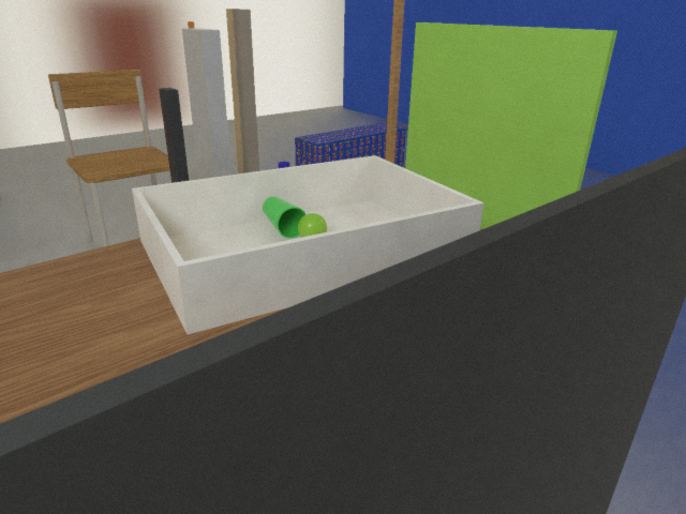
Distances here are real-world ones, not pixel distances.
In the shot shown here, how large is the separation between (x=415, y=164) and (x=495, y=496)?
114.5cm

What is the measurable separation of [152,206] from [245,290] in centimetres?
39.4

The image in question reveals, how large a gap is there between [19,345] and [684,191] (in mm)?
973

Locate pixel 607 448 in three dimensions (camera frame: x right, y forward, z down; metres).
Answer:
(0.484, 0.929, 0.351)

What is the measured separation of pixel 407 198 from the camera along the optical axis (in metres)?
1.212

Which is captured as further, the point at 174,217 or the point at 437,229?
the point at 174,217

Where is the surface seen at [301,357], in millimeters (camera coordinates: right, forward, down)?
(-24, 295, 58)

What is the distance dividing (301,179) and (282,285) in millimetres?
447

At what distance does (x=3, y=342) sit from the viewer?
0.769 meters

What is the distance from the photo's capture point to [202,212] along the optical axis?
113.5cm

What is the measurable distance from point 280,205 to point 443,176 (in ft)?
2.002

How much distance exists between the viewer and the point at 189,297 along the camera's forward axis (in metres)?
0.770

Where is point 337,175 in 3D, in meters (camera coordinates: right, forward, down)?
(-0.015, 1.272, -0.206)

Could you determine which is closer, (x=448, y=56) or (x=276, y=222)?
(x=276, y=222)

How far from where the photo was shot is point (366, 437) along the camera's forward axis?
1.221 feet

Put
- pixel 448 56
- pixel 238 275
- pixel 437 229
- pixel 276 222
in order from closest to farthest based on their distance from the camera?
pixel 238 275 → pixel 437 229 → pixel 276 222 → pixel 448 56

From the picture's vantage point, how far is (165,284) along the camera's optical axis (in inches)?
35.29

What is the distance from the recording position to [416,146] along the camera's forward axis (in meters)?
1.572

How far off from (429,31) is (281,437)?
1.365 meters

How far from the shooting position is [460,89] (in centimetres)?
139.4

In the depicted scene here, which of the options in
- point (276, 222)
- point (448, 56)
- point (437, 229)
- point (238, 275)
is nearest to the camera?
point (238, 275)

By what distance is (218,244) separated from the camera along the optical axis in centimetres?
108.8
